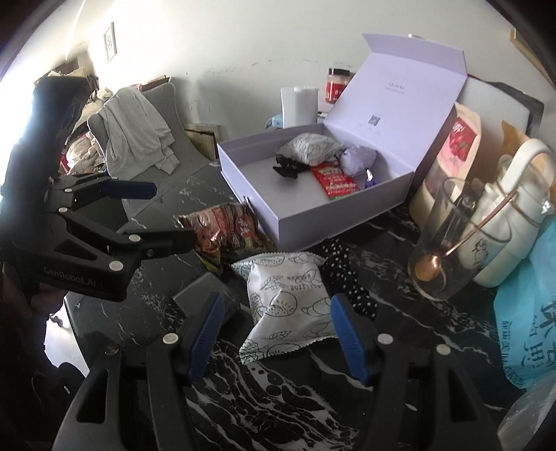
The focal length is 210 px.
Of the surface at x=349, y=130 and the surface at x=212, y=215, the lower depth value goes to the surface at x=212, y=215.
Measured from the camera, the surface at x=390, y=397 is four centimetres away.
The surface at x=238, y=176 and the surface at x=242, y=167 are twelve centimetres apart.
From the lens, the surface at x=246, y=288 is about twenty-one centimetres away.
